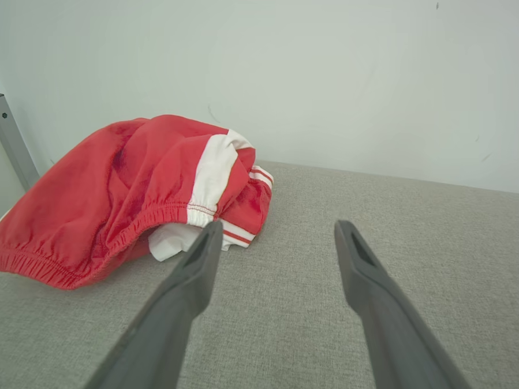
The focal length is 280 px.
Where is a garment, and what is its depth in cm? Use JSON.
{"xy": [131, 197], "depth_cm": 20.8}
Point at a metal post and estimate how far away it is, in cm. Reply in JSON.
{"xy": [10, 139], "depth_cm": 61.4}
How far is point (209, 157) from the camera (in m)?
0.238
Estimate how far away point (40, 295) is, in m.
0.218
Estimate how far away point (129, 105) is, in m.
0.591
